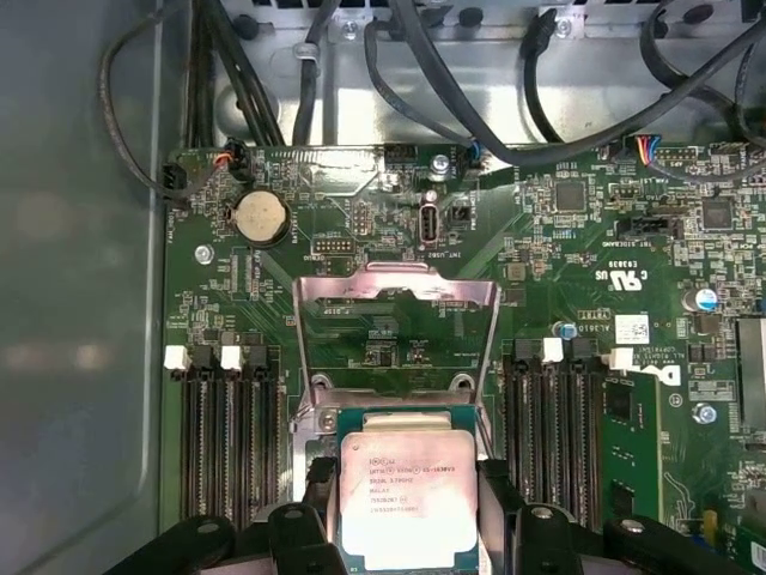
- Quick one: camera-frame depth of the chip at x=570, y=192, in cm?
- It's 18.9 centimeters away.
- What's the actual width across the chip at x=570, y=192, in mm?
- It's about 12 millimeters across.
